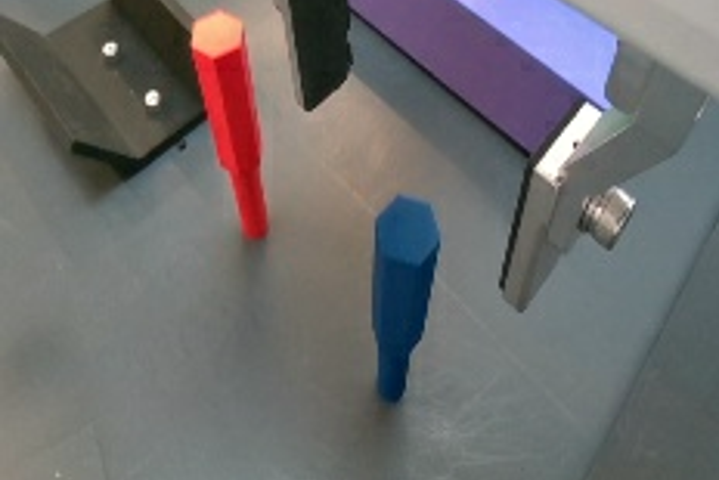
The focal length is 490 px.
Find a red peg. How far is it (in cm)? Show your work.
Pixel: (218, 38)
Edges: (211, 128), (254, 121)
Apparent span = sqrt((254 - 211)**2 + (128 - 121)**2) = 44 px
Actual span ~ 1.9 cm
Depth = focal length * actual span / apparent span = 490 * 1.9 / 44 = 21.2 cm
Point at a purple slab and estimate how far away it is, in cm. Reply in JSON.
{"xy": [516, 54], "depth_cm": 28.2}
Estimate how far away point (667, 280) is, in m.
0.283
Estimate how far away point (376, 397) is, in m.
0.243
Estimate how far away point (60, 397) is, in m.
0.234
